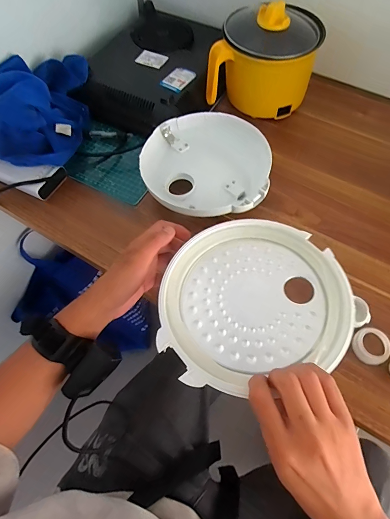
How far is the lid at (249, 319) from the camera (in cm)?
34.2
